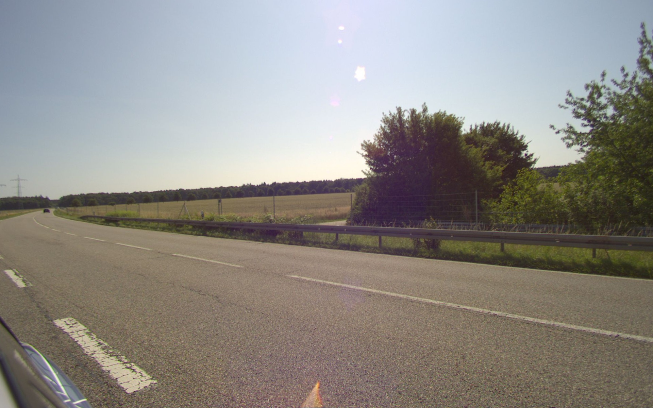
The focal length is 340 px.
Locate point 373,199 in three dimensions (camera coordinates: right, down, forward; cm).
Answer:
(335, -24, 2189)

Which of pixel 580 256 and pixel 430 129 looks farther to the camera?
pixel 430 129

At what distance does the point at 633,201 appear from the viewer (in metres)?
13.0

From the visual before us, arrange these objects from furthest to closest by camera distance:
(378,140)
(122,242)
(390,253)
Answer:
(378,140) > (122,242) > (390,253)

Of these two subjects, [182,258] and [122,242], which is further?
[122,242]

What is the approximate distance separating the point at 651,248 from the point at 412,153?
12.5 m

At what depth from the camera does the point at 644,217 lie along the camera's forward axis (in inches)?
466

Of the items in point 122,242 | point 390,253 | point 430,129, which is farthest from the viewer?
point 430,129

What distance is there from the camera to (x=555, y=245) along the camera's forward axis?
8.30 m

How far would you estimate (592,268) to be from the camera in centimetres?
744

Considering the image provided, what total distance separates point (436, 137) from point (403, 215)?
195 inches

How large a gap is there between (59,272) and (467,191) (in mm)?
19727

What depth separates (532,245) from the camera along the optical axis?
31.3ft

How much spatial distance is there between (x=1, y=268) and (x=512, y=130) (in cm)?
4591

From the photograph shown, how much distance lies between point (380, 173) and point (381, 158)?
88cm

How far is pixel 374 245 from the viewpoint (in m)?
12.0

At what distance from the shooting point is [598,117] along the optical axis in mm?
15707

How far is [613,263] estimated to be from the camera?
7390 millimetres

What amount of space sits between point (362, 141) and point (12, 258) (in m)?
17.7

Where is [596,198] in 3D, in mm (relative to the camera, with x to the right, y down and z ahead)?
(12234, -216, 15109)

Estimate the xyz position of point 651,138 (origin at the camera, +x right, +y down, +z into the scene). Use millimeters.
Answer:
(13084, -2493, 13441)

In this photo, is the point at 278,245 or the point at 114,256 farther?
the point at 278,245

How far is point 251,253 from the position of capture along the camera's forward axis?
454 inches
